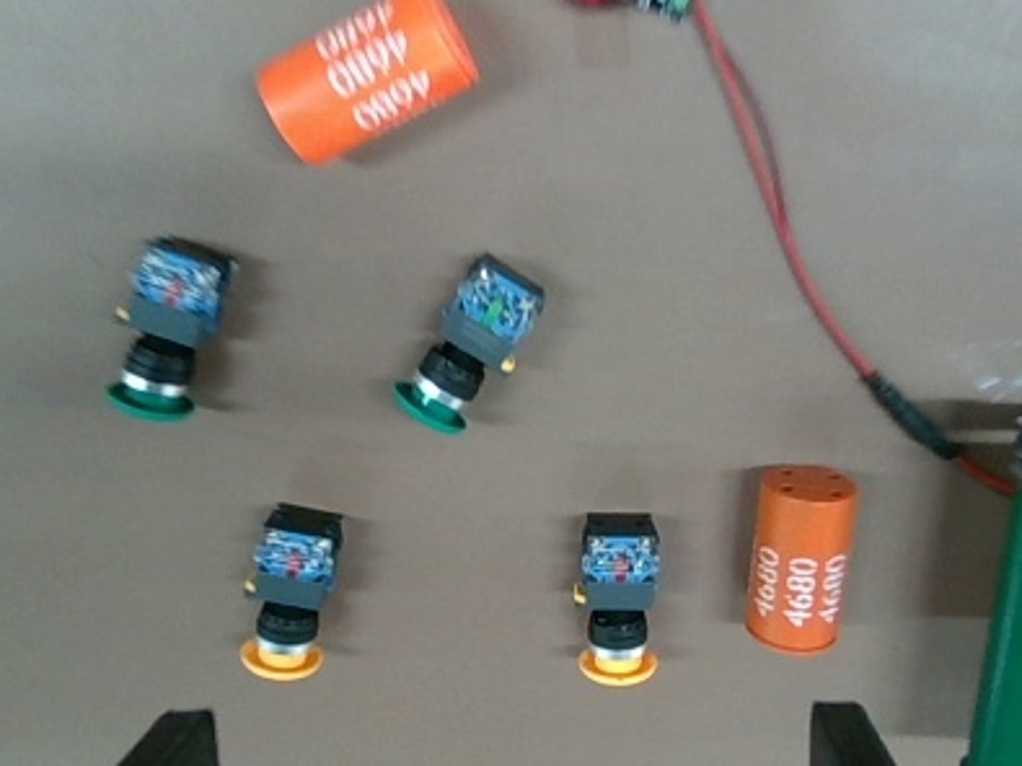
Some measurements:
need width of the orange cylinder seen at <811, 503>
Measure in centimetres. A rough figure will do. Just about 4 cm.
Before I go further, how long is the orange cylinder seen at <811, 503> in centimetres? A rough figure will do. I'd say 9 cm.
